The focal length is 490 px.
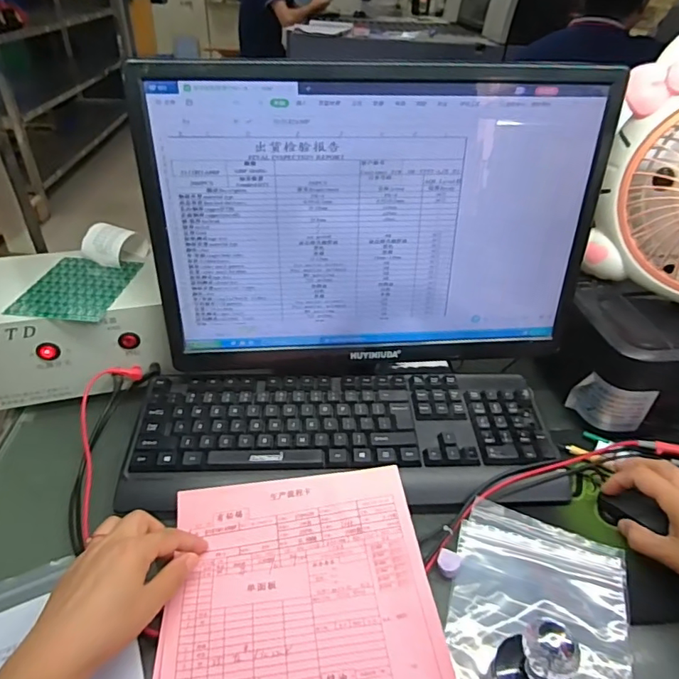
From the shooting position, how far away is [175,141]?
1.438ft

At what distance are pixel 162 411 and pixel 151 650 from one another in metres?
0.224

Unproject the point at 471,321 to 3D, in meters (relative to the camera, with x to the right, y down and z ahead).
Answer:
(0.148, -0.020, 0.552)

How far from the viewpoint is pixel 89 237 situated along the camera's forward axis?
0.586 meters

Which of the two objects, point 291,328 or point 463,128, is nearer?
point 463,128

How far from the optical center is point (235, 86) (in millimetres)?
422

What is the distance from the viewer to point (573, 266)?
52.8 centimetres

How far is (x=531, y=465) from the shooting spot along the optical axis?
0.497m

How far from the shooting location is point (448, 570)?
424mm

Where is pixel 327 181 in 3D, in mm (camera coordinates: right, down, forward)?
(-11, -148, 465)

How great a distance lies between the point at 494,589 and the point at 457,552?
0.042 meters

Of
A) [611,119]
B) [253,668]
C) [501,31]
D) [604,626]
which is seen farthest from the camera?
[501,31]

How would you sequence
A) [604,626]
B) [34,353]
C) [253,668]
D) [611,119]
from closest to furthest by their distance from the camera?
[253,668], [604,626], [611,119], [34,353]

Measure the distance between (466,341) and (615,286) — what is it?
0.657ft

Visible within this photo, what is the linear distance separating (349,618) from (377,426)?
18.3 centimetres

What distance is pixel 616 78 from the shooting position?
17.25 inches

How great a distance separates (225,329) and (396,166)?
0.239 m

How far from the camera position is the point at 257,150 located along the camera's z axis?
446 mm

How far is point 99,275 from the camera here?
570 millimetres

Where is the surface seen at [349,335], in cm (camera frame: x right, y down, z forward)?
(1.1, -0.4, 54.5)

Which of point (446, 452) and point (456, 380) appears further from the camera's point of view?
point (456, 380)

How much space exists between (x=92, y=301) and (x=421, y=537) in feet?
1.354

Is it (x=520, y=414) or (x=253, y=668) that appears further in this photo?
(x=520, y=414)
